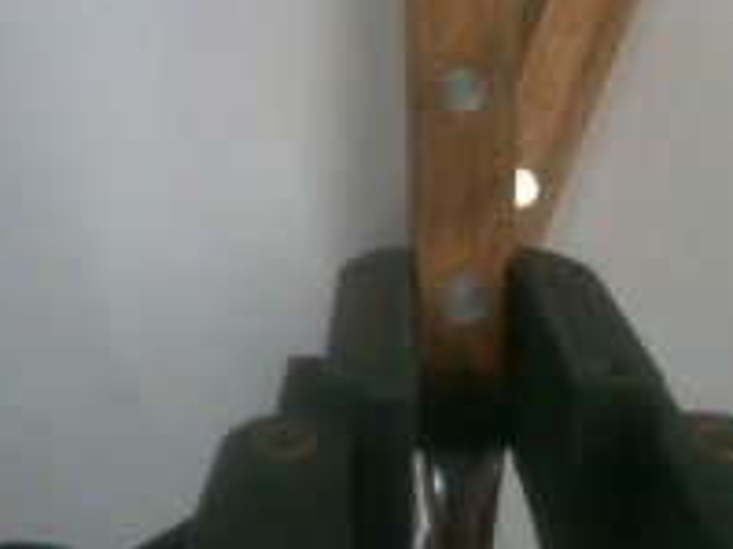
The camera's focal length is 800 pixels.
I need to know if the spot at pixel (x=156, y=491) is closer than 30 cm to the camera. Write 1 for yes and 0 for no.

1

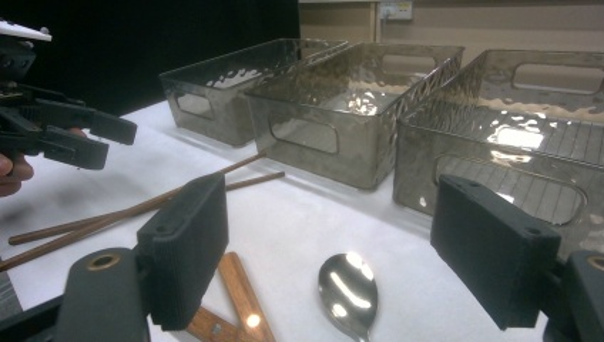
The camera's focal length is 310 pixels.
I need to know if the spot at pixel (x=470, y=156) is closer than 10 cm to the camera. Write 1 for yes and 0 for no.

0

